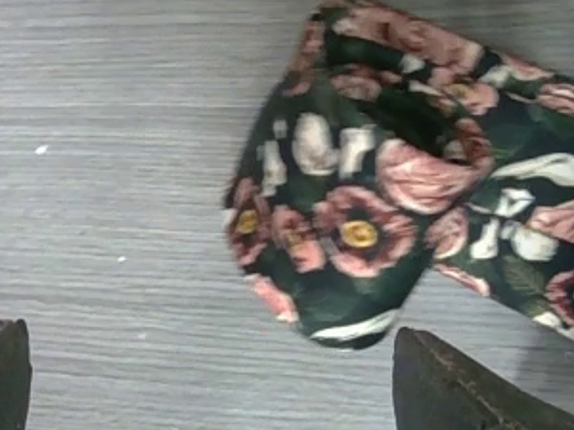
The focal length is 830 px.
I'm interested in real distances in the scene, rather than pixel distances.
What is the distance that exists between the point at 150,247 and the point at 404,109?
0.100 m

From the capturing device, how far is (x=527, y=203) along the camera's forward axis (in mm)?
248

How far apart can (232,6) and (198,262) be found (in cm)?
8.5

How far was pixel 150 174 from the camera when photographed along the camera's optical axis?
269 mm

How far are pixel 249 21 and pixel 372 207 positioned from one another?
2.88 inches

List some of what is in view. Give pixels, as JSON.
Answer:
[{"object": "dark rose-print fabric tie", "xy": [561, 237]}]

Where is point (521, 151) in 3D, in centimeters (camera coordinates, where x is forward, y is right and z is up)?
(24.3, 6.6, 1.8)

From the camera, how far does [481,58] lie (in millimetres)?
238

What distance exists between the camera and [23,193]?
278 millimetres

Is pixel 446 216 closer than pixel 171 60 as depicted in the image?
Yes

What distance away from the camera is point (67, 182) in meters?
0.274

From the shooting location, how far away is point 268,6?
24.4cm

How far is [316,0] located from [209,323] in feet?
0.375

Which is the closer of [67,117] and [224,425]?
[67,117]

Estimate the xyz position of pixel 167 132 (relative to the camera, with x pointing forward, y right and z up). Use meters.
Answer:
(0.262, -0.038, 0.026)

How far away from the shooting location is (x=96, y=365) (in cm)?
29.9

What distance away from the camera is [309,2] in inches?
9.52

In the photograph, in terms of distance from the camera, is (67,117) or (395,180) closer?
(395,180)
